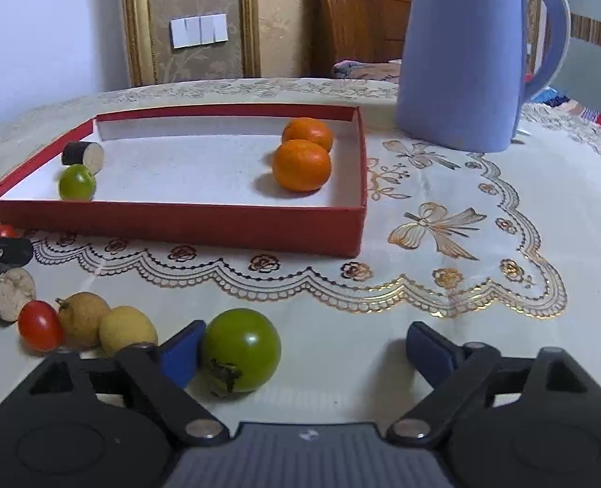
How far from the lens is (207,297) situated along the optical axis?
0.186 metres

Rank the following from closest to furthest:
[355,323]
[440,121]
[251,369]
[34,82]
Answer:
1. [251,369]
2. [355,323]
3. [440,121]
4. [34,82]

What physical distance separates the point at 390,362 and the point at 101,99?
29.03 inches

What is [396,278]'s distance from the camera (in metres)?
0.194

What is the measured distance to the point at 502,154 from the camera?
0.345m

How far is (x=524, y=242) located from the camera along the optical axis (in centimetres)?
21.5

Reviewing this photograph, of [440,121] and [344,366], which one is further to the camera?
[440,121]

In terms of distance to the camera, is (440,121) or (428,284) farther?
(440,121)

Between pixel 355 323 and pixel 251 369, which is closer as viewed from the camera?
pixel 251 369

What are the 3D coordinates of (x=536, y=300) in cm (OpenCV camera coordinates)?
(13.8, 3.4, 17.2)

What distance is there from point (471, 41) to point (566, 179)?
17.8 centimetres

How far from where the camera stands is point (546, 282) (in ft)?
0.602

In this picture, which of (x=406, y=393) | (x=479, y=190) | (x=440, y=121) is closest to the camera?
(x=406, y=393)

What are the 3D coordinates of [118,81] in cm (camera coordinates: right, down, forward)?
(-56.0, -49.6, 90.4)

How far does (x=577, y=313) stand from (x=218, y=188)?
0.887 ft

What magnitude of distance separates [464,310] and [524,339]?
0.122 feet

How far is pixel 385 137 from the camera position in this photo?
36.1 centimetres

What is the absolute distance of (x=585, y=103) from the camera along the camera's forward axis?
2.312m

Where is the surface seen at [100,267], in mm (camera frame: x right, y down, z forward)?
(-130, 16, 205)

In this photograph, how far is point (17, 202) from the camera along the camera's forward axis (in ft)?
0.697

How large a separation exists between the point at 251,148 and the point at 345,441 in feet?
1.016

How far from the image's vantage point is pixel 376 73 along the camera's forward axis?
3.355ft

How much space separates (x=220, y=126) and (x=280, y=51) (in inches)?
36.52
